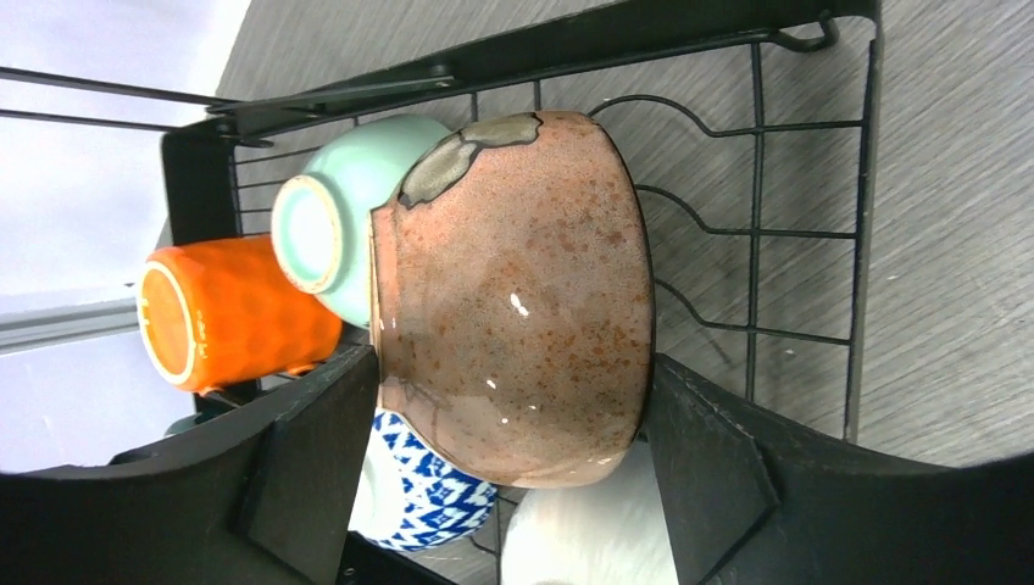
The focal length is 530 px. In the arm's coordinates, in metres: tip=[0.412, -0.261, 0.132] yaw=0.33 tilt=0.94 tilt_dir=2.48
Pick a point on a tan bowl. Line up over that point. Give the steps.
Tan bowl: pixel (511, 326)
Going straight down, the gripper lands at: (505, 358)
Gap right in the picture ≈ 0.012 m
Gap up in the picture ≈ 0.013 m
Picture right, in the arm's axes = (cos(yaw), sin(yaw)) = (cos(0.33), sin(0.33)) = (0.946, 0.324)
Picture up, in the arm's axes = (-sin(yaw), cos(yaw)) = (-0.324, 0.946)
Move = gap right × picture right + gap up × picture up = 0.012 × (0.946, 0.324) + 0.013 × (-0.324, 0.946) = (0.007, 0.016) m
New position = tip + move = (0.412, -0.261) + (0.007, 0.016) = (0.419, -0.245) m
Length of the move = √(0.007² + 0.016²) = 0.017 m
Lined up already (within 0.02 m)? 0.017 < 0.02, so yes
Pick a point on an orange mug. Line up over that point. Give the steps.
Orange mug: pixel (234, 328)
Going straight down, the gripper lands at: (505, 358)
Gap right in the picture ≈ -0.201 m
Gap up in the picture ≈ -0.019 m (as if seen from straight overhead; perspective puts the point's pixel above the landing spot)
Picture right, in the arm's axes = (cos(yaw), sin(yaw)) = (cos(0.33), sin(0.33)) = (0.946, 0.324)
Picture up, in the arm's axes = (-sin(yaw), cos(yaw)) = (-0.324, 0.946)
Move = gap right × picture right + gap up × picture up = -0.201 × (0.946, 0.324) + (-0.019) × (-0.324, 0.946) = (-0.184, -0.083) m
New position = tip + move = (0.412, -0.261) + (-0.184, -0.083) = (0.228, -0.344) m
Length of the move = √((-0.184)² + (-0.083)²) = 0.202 m
Lined up already (within 0.02 m)? 0.202 ≥ 0.02, so no
